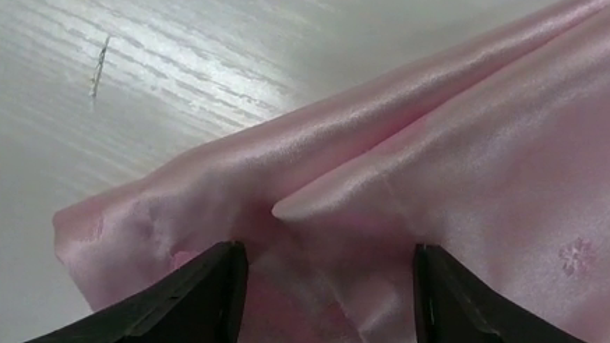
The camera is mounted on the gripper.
Estimate how much forward motion is left before the fingertips draw even with the pink cloth seen at (589,152). Answer in cm. No need to be exact. Number only.
2
Right or left: which way to slide the gripper toward the pink cloth seen at (589,152)?
right
